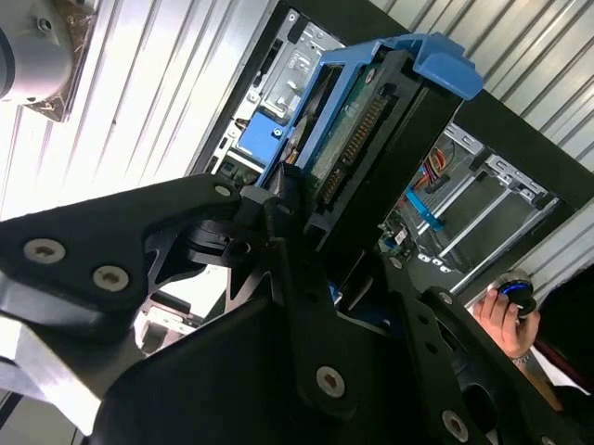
- What's the range from the camera to the spot at pixel (380, 227)?
Options: 65 millimeters | 19 millimeters | 35 millimeters | 120 millimeters
- 120 millimeters
- I want the one farther from the camera, the spot at pixel (25, 138) or the spot at pixel (577, 313).
Options: the spot at pixel (25, 138) | the spot at pixel (577, 313)
- the spot at pixel (577, 313)
- Guess how far the spot at pixel (475, 189) is from the lens.
Options: 529 millimeters | 1054 millimeters | 746 millimeters
- 529 millimeters
- Guess how far the spot at pixel (83, 364) is from the lens.
Options: 20 millimeters | 35 millimeters | 61 millimeters | 11 millimeters
- 61 millimeters
